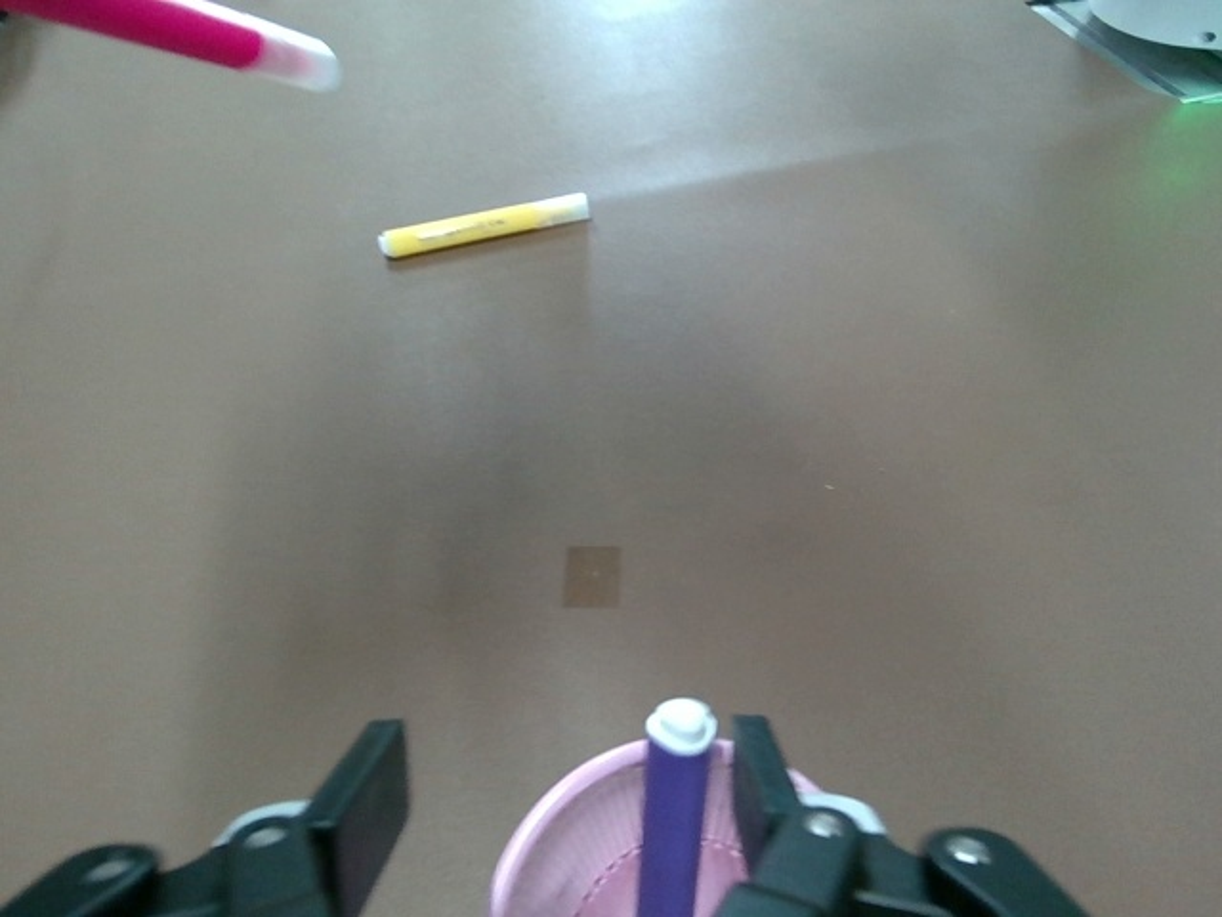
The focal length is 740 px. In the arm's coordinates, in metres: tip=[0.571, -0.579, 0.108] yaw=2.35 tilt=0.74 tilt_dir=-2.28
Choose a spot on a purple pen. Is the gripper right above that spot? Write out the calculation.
Purple pen: at (674, 824)
Spot straight below the gripper: (582, 773)
Error right in the image ~ 0.022 m
Error up in the image ~ -0.015 m
Image right, in the arm's axes = (cos(yaw), sin(yaw)) = (cos(2.35), sin(2.35)) = (-0.703, 0.711)
Image up, in the arm's axes = (-sin(yaw), cos(yaw)) = (-0.711, -0.703)
Move = error right * image right + error up * image up = 0.022 * (-0.703, 0.711) + (-0.015) * (-0.711, -0.703) = (-0.005, 0.026) m
New position = tip + move = (0.571, -0.579) + (-0.005, 0.026) = (0.566, -0.553) m
Length of the move = sqrt((-0.005)**2 + 0.026**2) = 0.026 m
Lined up (within 0.02 m)? 0.026 >= 0.02, so no
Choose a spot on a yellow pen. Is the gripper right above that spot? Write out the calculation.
Yellow pen: at (484, 226)
Spot straight below the gripper: (582, 773)
Error right in the image ~ -0.079 m
Error up in the image ~ 0.357 m
Image right, in the arm's axes = (cos(yaw), sin(yaw)) = (cos(2.35), sin(2.35)) = (-0.703, 0.711)
Image up, in the arm's axes = (-sin(yaw), cos(yaw)) = (-0.711, -0.703)
Move = error right * image right + error up * image up = -0.079 * (-0.703, 0.711) + 0.357 * (-0.711, -0.703) = (-0.198, -0.307) m
New position = tip + move = (0.571, -0.579) + (-0.198, -0.307) = (0.373, -0.886) m
Length of the move = sqrt((-0.198)**2 + (-0.307)**2) = 0.365 m
Lined up (within 0.02 m)? 0.365 >= 0.02, so no
